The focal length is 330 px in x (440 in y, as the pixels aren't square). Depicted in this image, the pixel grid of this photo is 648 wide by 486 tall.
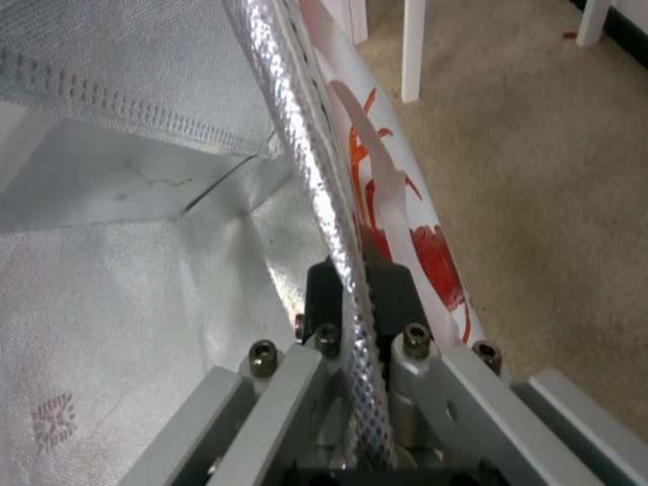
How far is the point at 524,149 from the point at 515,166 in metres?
0.051

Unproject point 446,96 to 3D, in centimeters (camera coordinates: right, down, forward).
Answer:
(35.8, -32.8, 95.4)

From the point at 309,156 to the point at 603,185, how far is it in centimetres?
87.4

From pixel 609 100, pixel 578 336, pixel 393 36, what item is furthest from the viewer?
pixel 393 36

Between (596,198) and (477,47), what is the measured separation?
525 mm

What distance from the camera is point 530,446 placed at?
0.060m

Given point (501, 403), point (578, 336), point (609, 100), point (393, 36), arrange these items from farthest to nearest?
point (393, 36)
point (609, 100)
point (578, 336)
point (501, 403)

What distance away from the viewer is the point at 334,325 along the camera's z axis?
101 millimetres

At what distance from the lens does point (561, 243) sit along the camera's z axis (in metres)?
0.665

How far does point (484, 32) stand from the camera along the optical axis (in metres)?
1.054

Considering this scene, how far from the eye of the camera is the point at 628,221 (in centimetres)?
65.6

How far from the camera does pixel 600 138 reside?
76.7cm

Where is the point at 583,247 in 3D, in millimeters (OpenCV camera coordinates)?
(522, 3, 651)

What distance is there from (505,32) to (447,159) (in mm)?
469

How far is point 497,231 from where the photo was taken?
0.707 metres

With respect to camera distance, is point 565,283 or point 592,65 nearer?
point 565,283

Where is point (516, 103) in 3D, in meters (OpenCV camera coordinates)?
(0.522, -0.289, 0.878)

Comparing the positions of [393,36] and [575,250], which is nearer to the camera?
[575,250]

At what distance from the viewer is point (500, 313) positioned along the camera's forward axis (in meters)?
0.616

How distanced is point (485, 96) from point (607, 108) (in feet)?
0.914

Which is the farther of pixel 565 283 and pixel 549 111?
pixel 549 111

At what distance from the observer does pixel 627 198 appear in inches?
26.78

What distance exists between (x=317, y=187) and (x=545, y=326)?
65.5 centimetres
